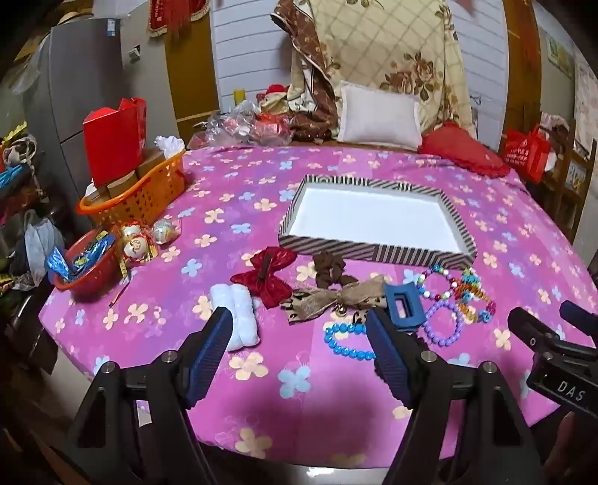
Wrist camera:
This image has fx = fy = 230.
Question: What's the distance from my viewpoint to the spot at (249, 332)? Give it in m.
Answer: The spot at (249, 332) lies at roughly 0.236 metres from the camera.

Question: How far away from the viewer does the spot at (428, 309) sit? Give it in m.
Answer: Relative to the camera, the spot at (428, 309) sits at a depth of 0.270 metres.

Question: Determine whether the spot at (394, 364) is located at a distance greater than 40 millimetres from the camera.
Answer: Yes.

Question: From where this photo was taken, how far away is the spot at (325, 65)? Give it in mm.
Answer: In camera coordinates, the spot at (325, 65) has a depth of 807 millimetres.

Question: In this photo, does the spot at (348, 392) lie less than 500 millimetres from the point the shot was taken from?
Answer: Yes.

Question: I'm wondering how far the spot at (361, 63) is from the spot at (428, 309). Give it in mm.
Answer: The distance of the spot at (428, 309) from the spot at (361, 63) is about 1140 millimetres.

